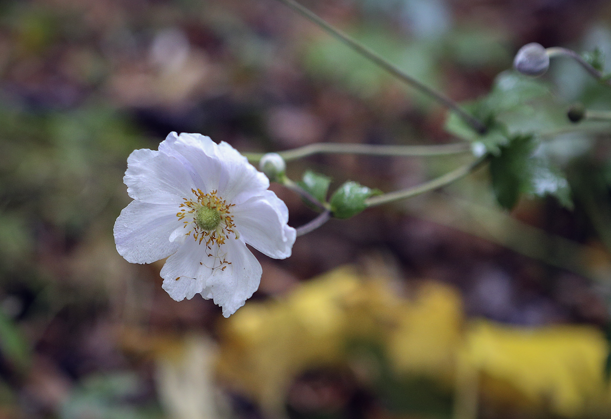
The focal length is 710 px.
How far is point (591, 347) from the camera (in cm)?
32.4
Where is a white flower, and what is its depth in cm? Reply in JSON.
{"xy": [202, 218], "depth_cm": 23.4}
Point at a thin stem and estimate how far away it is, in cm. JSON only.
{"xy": [366, 150], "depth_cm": 27.9}
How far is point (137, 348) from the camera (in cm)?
33.9
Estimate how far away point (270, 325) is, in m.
0.323
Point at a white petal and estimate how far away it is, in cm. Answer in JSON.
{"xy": [218, 167], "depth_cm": 22.3}
